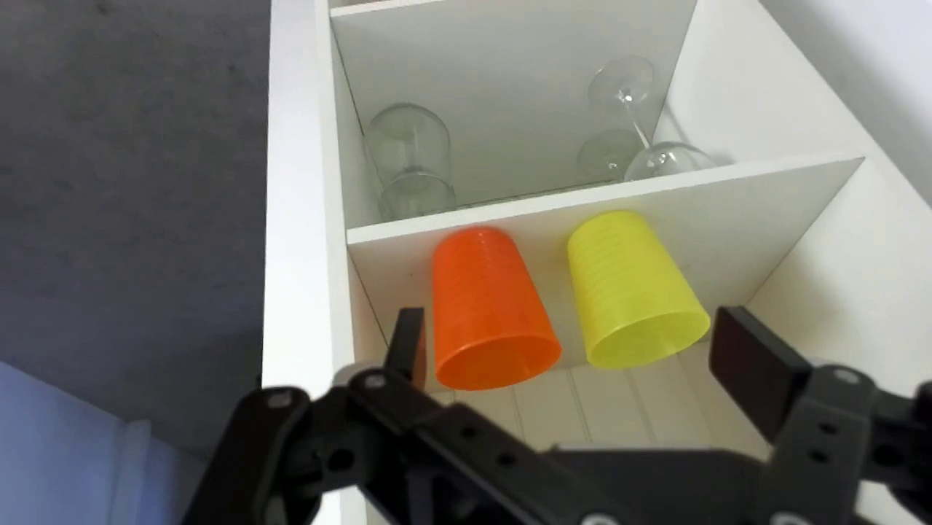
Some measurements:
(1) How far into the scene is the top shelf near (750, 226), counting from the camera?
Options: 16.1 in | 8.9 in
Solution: 16.1 in
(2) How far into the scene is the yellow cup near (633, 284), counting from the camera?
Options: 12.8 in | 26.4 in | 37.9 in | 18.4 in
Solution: 12.8 in
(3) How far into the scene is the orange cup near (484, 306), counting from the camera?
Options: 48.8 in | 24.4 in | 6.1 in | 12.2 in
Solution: 12.2 in
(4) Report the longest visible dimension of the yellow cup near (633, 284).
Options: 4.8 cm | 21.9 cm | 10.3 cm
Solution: 10.3 cm
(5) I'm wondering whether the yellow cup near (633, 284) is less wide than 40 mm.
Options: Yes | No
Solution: No
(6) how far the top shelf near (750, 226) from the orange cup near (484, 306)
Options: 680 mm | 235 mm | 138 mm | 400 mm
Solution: 235 mm
